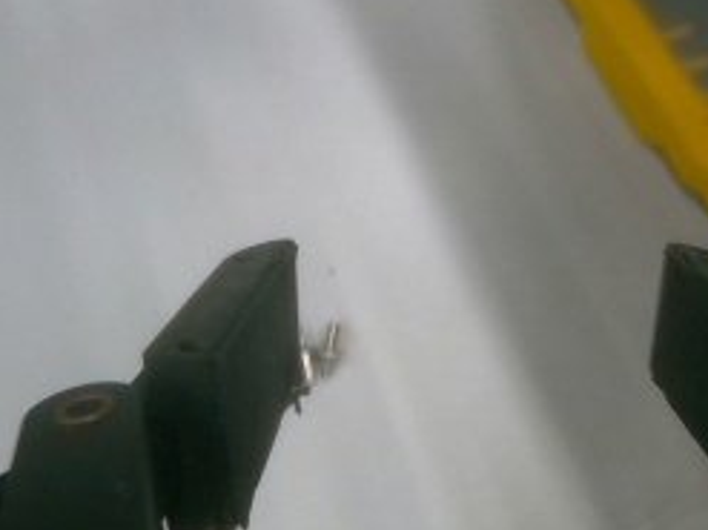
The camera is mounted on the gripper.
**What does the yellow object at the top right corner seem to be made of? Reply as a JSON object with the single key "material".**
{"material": "plastic"}

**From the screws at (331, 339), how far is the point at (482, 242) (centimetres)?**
6.4 cm.

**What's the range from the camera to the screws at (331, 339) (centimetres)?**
20.5 cm.

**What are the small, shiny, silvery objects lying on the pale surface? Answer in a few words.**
Small metal screws

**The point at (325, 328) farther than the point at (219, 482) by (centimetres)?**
13.7 cm.

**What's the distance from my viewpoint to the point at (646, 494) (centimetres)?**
19.1 cm.

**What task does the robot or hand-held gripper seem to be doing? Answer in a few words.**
Picking up small metal parts

